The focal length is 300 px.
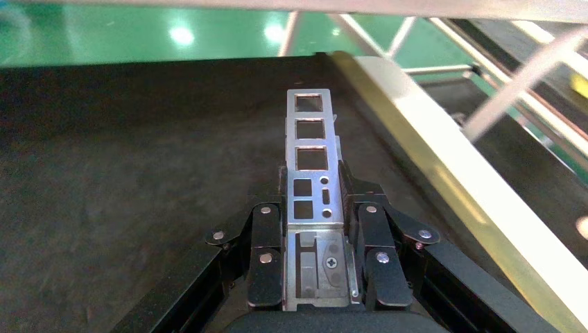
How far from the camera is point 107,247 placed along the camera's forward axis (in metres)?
0.218

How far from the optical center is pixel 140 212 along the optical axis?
24.0 centimetres

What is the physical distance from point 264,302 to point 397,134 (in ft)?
1.157

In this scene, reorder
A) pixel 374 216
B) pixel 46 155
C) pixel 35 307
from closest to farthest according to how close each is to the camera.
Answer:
pixel 374 216 → pixel 35 307 → pixel 46 155

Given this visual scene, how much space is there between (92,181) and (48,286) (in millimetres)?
82

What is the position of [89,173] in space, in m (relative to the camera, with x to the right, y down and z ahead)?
(-0.168, 0.002, 0.246)

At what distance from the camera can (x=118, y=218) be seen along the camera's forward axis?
232mm

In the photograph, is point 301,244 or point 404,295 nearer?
point 404,295

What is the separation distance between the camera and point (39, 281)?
196 millimetres

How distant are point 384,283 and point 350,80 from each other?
39.4cm

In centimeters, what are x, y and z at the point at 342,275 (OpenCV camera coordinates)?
(2.0, 4.5, 12.8)

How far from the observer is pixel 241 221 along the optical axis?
0.382 feet

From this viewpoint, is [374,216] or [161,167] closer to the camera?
[374,216]

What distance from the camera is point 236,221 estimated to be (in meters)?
0.116

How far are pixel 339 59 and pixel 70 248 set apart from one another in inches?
15.94

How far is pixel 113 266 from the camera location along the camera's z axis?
213 mm

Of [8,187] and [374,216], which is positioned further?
[8,187]

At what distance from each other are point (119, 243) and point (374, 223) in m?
0.197

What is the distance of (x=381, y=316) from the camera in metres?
0.071

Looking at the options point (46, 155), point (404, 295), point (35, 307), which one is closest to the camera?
point (404, 295)

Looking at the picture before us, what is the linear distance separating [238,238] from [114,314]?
0.494ft

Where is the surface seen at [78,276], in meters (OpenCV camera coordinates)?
(-0.147, 0.072, 0.203)

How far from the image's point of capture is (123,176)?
0.252 meters
